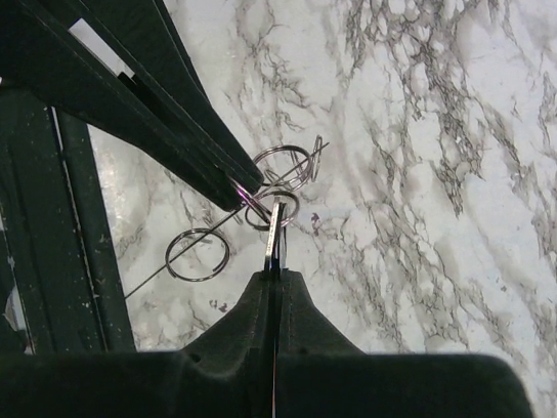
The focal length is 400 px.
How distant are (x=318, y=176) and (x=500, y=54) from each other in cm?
27.6

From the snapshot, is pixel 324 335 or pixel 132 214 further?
pixel 132 214

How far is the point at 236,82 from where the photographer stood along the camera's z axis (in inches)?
17.17

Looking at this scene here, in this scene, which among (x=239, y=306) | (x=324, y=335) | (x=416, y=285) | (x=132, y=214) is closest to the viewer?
(x=324, y=335)

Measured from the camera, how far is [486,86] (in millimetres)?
476

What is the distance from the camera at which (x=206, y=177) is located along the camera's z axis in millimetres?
117

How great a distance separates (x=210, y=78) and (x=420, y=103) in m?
0.239

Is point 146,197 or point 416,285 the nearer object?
point 146,197

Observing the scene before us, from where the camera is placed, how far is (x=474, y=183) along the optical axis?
18.28 inches

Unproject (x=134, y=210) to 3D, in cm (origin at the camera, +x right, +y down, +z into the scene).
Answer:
(-14.5, 0.2, 41.3)

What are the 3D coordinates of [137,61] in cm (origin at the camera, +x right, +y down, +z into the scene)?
(-3.2, -3.3, 9.4)

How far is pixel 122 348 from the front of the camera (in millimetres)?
404

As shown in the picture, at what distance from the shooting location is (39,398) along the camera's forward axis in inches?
1.23

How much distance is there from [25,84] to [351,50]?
42.3cm

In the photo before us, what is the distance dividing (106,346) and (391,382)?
43.2cm

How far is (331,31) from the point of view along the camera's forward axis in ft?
1.491

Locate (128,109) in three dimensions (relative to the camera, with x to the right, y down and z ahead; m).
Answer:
(-0.036, -0.024, 0.098)

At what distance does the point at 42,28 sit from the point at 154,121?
0.098 feet

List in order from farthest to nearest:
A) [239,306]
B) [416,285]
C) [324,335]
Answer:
1. [416,285]
2. [239,306]
3. [324,335]

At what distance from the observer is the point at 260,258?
16.74 inches

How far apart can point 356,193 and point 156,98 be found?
36.1 cm

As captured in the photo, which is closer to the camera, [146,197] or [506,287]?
[146,197]

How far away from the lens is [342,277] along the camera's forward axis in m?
0.435
